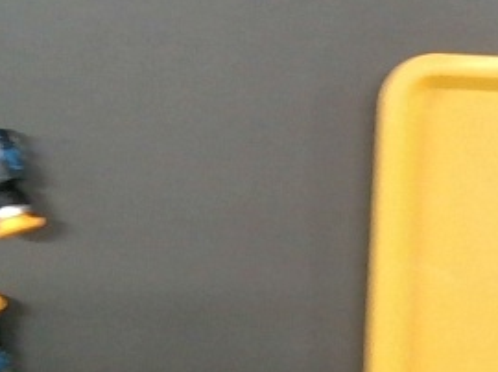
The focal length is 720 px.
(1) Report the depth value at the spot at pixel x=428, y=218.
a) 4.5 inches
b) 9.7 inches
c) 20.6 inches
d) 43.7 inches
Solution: c
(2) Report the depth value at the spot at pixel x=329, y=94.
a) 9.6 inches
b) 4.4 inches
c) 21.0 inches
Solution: c
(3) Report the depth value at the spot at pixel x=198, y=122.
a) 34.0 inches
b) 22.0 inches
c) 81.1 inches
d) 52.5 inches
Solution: b
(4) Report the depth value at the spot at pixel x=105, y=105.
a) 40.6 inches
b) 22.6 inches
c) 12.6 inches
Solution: b
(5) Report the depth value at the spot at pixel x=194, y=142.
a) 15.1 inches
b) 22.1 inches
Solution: b
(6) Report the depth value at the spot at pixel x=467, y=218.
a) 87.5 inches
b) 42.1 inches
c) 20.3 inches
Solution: c
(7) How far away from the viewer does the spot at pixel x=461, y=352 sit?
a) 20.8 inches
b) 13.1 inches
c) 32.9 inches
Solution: a
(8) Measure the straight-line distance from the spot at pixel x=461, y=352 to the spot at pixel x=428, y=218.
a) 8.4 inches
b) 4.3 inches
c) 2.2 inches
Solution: b
